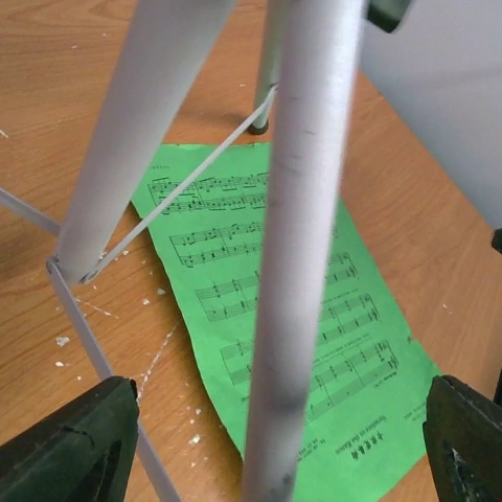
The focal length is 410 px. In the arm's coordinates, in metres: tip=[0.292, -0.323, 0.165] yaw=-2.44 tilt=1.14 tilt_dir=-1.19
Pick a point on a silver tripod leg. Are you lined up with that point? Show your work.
Silver tripod leg: pixel (300, 260)
Where the gripper would land, going straight down: (280, 402)
Gap right in the picture ≈ -0.018 m (measured in the arm's xy plane; from this camera angle, the point appears right of the landing spot)
Gap up in the picture ≈ 0.015 m
Picture right, in the arm's axes = (cos(yaw), sin(yaw)) = (cos(-2.44), sin(-2.44)) = (-0.764, -0.645)
Picture up, in the arm's axes = (-sin(yaw), cos(yaw)) = (0.645, -0.764)
Move = gap right × picture right + gap up × picture up = -0.018 × (-0.764, -0.645) + 0.015 × (0.645, -0.764) = (0.023, 0.000) m
Target = tip + move = (0.292, -0.323) + (0.023, 0.000) = (0.315, -0.323) m
Length of the move = √(0.023² + 0.000²) = 0.023 m
Lined up (within 0.02 m)? 0.023 ≥ 0.02, so no
